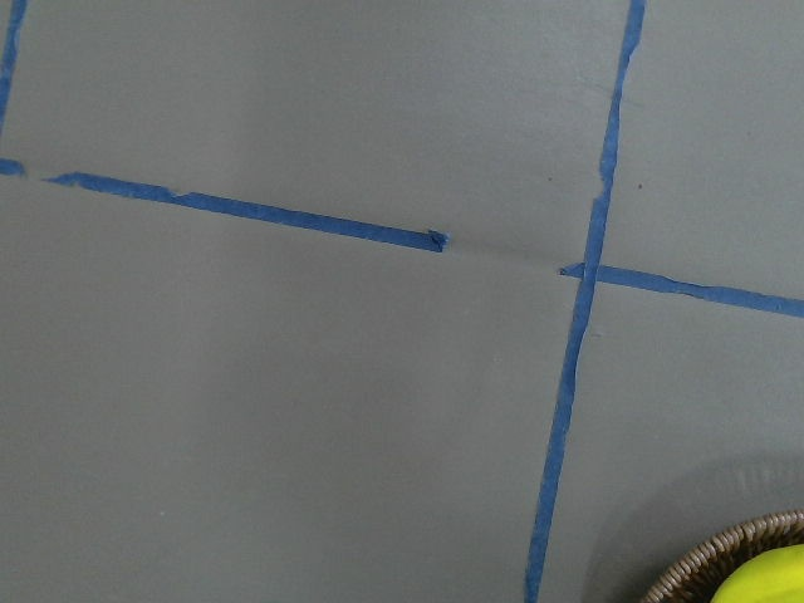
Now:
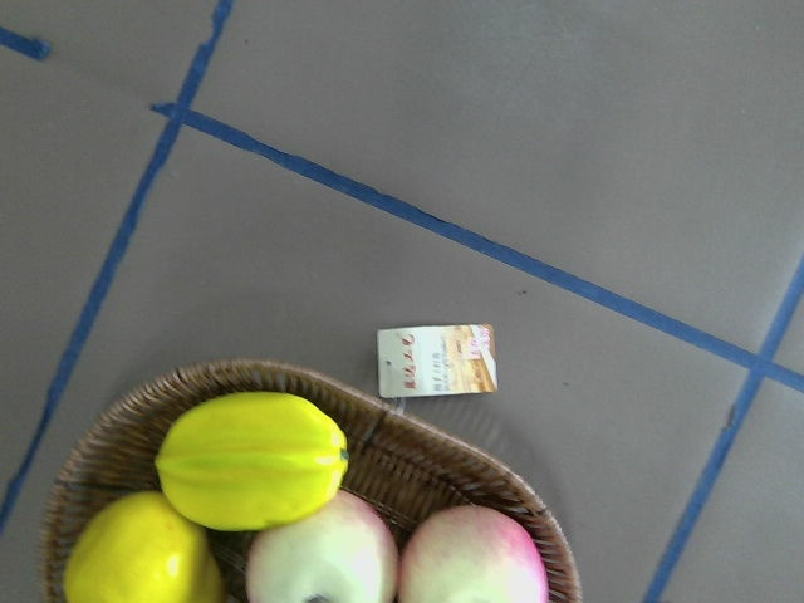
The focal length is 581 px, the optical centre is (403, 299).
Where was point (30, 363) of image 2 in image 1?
[498, 558]
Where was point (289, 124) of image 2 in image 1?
[703, 257]
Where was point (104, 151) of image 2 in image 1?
[525, 326]
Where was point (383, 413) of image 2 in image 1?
out of view
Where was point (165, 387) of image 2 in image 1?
[700, 562]
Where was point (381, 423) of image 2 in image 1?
out of view
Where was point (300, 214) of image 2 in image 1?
[737, 343]
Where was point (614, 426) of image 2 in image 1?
out of view
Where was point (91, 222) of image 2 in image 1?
[527, 400]
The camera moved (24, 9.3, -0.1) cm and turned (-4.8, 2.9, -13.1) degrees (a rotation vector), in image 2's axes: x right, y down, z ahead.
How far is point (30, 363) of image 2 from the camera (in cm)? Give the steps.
In image 1: (498, 558)
Lens distortion: small
With the camera's turn undone = (498, 558) rotated by (4.8, -2.9, 13.1) degrees = (412, 512)
Disparity in x = 412 - 30 = 382 px
Pixels from centre = 412 - 403 = 9 px
Depth = (focal length * move right - pixels from centre * move ahead) / disparity = (581 * 24 - 9 * (-0.1)) / 382 = (13944 - (-0.9)) / 382 = 13944.9 / 382 = 36.5 cm
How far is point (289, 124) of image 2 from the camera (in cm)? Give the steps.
In image 1: (703, 257)
Lens distortion: small
With the camera's turn undone = (703, 257) rotated by (4.8, -2.9, 13.1) degrees = (675, 274)
Disparity in x = 675 - 289 = 386 px
Pixels from centre = 675 - 403 = 272 px
Depth = (focal length * move right - pixels from centre * move ahead) / disparity = (581 * 24 - 272 * (-0.1)) / 386 = (13944 - (-27.2)) / 386 = 13971.2 / 386 = 36.2 cm
